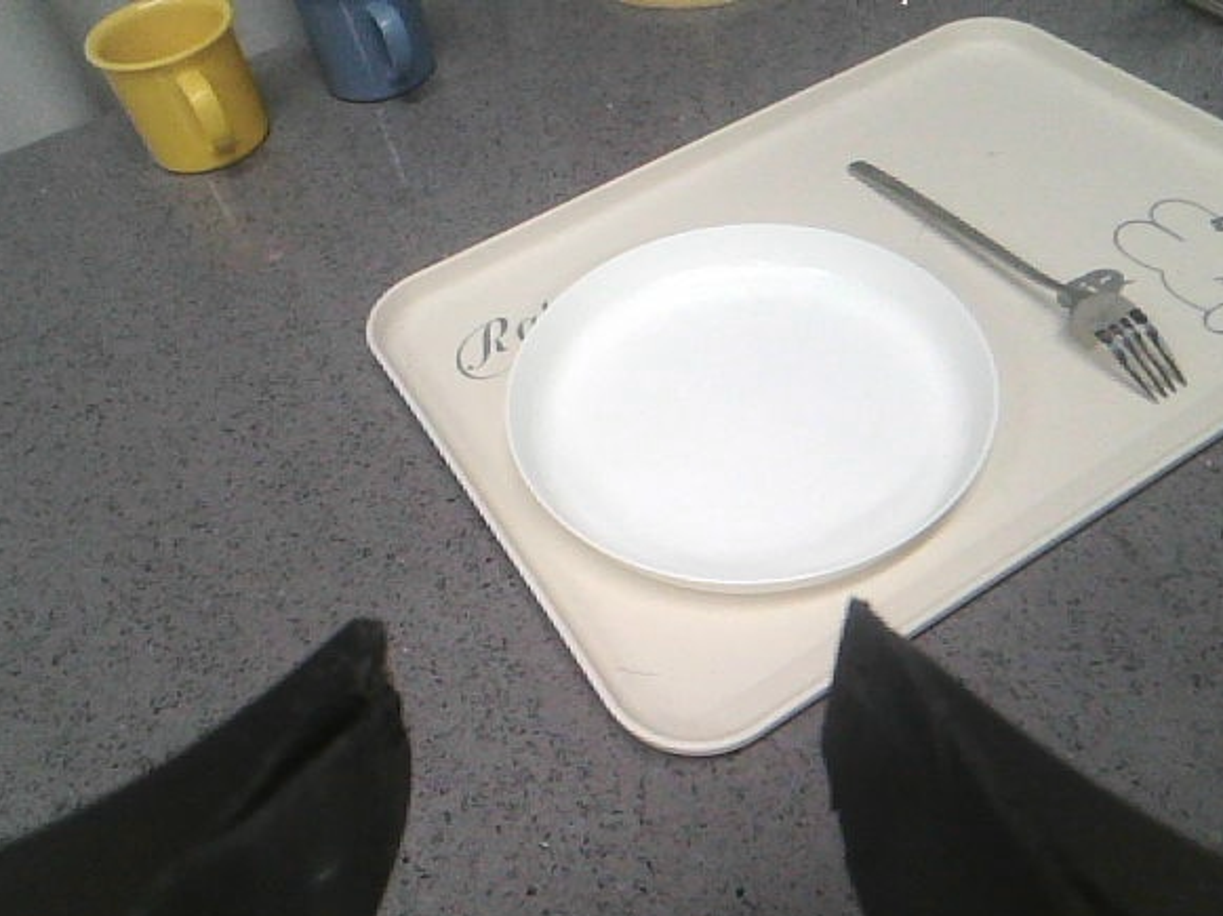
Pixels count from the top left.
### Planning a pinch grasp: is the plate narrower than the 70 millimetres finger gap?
No.

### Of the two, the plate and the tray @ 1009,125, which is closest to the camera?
The plate.

